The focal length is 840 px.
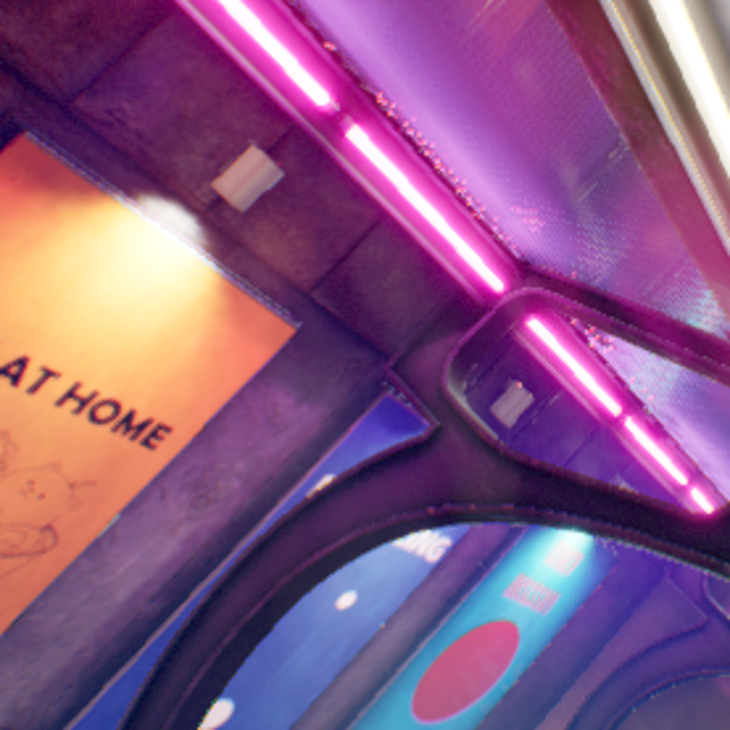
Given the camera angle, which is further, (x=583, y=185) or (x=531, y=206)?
(x=583, y=185)

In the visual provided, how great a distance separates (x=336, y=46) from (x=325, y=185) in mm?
1111

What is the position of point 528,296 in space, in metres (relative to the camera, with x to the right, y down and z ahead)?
(1.35, -0.57, 6.77)

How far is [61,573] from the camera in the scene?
767 cm

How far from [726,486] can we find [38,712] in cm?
993

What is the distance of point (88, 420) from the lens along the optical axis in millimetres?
6945

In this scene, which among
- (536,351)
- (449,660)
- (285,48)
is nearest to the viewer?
(285,48)

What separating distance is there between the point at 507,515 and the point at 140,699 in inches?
126

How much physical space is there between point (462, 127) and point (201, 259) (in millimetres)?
2401

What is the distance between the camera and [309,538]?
7.10 meters

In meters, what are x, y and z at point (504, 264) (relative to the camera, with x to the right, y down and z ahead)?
(1.17, -0.84, 6.82)

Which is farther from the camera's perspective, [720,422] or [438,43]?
[720,422]

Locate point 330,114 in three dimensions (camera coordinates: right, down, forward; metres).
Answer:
(-0.19, -1.58, 5.25)

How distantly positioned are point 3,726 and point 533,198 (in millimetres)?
6465

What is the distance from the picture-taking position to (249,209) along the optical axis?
6.61 meters

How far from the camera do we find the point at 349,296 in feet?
24.7

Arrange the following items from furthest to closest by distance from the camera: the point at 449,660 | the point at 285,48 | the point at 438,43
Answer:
1. the point at 449,660
2. the point at 438,43
3. the point at 285,48

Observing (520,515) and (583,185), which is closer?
(520,515)

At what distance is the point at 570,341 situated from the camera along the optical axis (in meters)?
7.78

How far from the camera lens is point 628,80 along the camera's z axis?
2215mm

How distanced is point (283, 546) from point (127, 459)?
138 centimetres

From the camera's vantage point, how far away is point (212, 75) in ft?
19.3

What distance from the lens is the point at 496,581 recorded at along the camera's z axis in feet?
36.3
